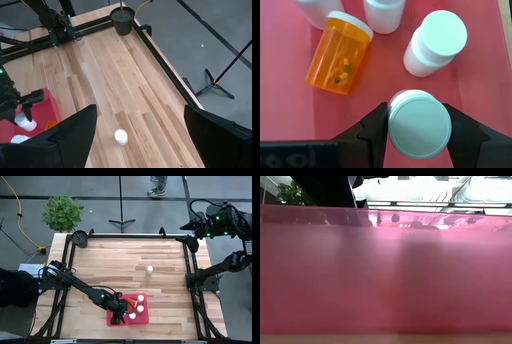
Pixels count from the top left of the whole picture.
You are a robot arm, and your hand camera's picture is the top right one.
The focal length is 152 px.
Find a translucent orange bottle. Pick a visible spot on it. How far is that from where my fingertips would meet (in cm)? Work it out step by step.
Where the fingertips would meet: pixel (417, 111), depth ≈ 11.0 cm
Translucent orange bottle: pixel (339, 55), depth ≈ 13.6 cm
Forward = object depth − fingertip depth = 13.6 − 11.0 = 2.6 cm
Right of the fingertips ≈ -6.8 cm
Down from the fingertips ≈ -4.6 cm
Distance = √(forward² + right² + down²) = √(2.6² + (-6.8)² + (-4.6)²) = 8.6 cm
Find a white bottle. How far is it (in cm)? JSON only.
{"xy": [419, 122], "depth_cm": 8.0}
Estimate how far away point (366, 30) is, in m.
0.14
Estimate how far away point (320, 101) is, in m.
0.16
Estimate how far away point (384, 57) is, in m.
0.17
